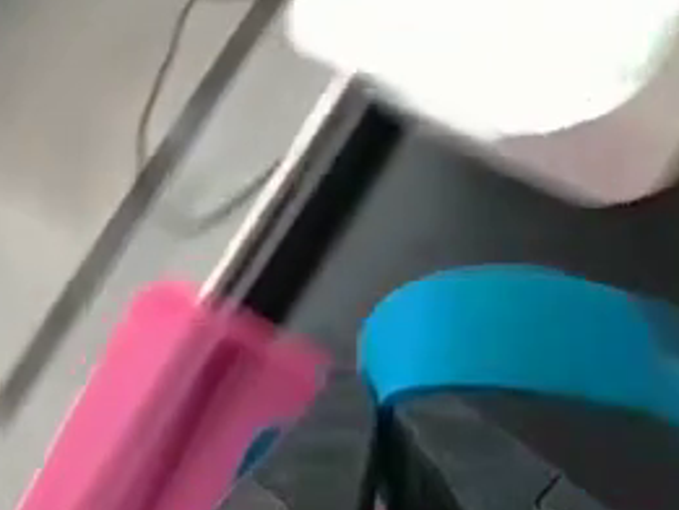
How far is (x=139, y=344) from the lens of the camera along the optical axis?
0.334 meters

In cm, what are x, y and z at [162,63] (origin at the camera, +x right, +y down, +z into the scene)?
(-39.5, -42.4, 185.7)

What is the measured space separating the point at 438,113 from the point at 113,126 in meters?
1.693

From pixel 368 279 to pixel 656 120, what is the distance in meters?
0.140

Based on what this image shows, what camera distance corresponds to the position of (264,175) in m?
1.586

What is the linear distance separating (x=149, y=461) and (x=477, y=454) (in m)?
0.302

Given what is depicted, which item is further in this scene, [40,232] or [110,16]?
[110,16]

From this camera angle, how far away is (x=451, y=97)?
0.921 ft

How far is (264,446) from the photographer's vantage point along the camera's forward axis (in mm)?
355

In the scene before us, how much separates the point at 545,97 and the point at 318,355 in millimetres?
155

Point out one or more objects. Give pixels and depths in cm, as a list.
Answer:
- pink basket wall (144,435): 35.2 cm

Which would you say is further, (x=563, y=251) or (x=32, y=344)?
(x=32, y=344)

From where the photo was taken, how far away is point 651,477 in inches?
11.08

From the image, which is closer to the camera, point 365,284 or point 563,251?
point 563,251

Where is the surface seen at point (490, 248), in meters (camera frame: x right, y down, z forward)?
(0.060, -0.002, 0.341)

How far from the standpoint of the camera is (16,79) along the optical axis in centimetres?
214.2

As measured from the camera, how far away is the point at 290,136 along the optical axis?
5.200 ft

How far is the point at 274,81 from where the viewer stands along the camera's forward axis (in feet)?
5.436
